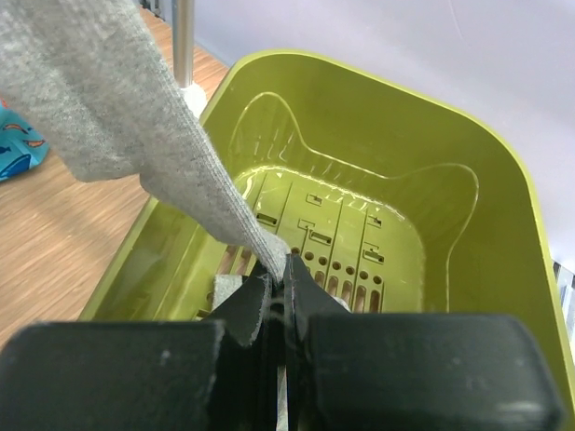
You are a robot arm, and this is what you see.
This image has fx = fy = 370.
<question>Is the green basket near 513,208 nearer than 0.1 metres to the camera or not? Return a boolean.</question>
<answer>False</answer>
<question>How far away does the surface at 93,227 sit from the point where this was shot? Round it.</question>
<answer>0.37 metres</answer>
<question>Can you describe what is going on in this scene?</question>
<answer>A dark gripper is holding a piece of grey fabric over an olive-green plastic container with slots and holes in its bottom. The container sits on a wood-look surface beside a pale, plain background. A bit of bright blue patterned material is visible at the left edge.</answer>
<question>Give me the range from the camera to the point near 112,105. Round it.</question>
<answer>0.12 metres</answer>
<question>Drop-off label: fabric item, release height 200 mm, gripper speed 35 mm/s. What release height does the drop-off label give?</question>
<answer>The label gives a release height of 200 mm.</answer>
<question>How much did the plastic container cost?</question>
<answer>Can't tell from the photo.</answer>
